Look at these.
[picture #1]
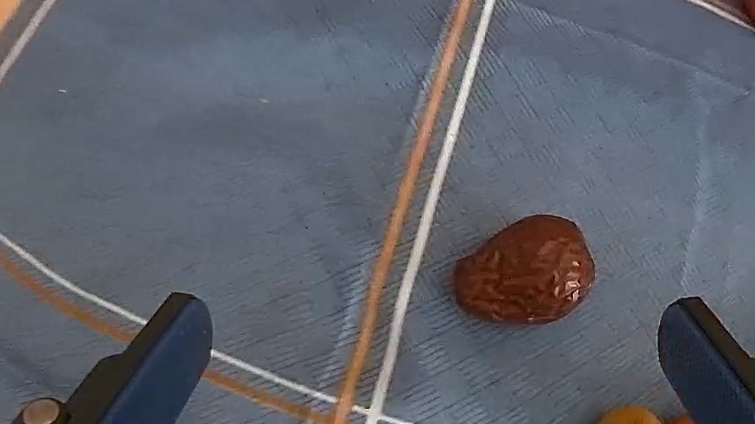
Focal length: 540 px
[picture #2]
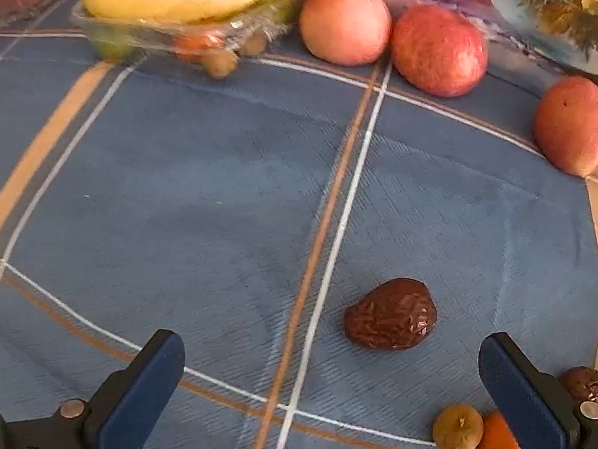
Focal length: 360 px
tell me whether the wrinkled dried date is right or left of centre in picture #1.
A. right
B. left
A. right
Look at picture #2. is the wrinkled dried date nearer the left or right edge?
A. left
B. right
B. right
